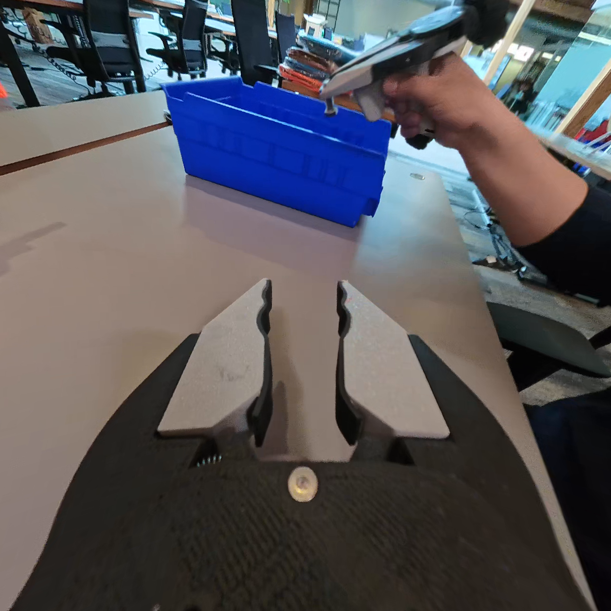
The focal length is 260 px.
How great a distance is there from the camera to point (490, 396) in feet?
0.717

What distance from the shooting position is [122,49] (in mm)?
2180

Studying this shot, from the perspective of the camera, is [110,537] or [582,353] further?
[582,353]

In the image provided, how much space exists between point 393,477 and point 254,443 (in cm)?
11.8

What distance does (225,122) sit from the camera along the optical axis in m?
0.309

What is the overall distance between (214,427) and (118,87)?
424.6cm

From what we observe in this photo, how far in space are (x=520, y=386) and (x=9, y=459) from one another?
62.7 centimetres

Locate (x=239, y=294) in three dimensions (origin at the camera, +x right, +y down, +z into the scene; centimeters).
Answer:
(-6.3, -1.0, 24.2)

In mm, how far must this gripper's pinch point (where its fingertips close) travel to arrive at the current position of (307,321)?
88

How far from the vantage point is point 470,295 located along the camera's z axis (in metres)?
0.316

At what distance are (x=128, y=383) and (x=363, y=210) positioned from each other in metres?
0.318

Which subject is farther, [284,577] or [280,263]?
[280,263]

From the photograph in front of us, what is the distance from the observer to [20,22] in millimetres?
3009

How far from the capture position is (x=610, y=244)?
11.29 inches

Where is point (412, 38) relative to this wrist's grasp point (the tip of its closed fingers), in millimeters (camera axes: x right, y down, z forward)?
(115, -271, 122)

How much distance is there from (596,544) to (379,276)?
28.0cm

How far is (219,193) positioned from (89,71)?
9.446 ft

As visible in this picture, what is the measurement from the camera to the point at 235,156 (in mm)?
340

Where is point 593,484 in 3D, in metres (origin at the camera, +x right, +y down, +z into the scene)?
(0.246, 0.153, 0.219)

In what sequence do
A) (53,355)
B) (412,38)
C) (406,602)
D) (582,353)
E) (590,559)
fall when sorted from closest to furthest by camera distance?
(406,602), (53,355), (590,559), (412,38), (582,353)

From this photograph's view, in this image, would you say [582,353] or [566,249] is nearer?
[566,249]

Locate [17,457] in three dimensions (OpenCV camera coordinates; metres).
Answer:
(-0.150, 0.079, 0.134)

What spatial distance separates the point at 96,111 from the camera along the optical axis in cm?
48.4

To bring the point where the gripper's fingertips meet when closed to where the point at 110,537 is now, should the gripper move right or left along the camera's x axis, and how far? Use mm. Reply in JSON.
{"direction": "left", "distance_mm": 32}

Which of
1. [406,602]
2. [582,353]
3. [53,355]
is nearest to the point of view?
[406,602]

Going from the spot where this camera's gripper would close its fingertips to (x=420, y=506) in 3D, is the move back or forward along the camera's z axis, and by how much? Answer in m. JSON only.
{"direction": "back", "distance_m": 0.106}

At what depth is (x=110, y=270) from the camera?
0.230m
